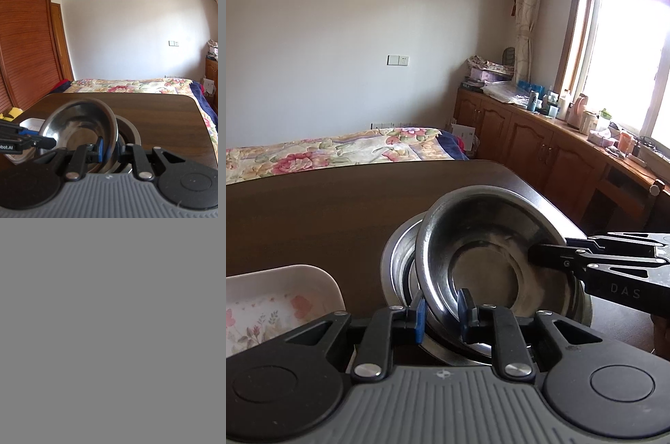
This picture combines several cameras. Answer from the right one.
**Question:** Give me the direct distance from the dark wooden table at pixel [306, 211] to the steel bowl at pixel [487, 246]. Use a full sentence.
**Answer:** The segment joining the dark wooden table at pixel [306, 211] and the steel bowl at pixel [487, 246] has a length of 23.4 centimeters.

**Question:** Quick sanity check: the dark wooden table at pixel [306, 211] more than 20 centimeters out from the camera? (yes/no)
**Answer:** yes

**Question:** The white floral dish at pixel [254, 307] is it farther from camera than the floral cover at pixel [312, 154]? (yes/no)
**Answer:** no

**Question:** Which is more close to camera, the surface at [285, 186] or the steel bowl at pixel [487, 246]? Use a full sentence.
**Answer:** Of the surface at [285, 186] and the steel bowl at pixel [487, 246], the one in front from the camera's view is the steel bowl at pixel [487, 246].

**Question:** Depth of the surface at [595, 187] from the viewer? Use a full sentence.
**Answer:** From where the picture was taken, the surface at [595, 187] is about 110.2 centimeters away.

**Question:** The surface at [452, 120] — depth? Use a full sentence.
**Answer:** Looking through the camera, the surface at [452, 120] is about 214.0 centimeters away.

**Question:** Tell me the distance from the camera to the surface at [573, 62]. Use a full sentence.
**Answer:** Relative to the camera, the surface at [573, 62] sits at a depth of 141.5 centimeters.

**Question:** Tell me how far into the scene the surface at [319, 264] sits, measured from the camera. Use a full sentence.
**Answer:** The estimated depth of the surface at [319, 264] from the camera is 23.2 centimeters.

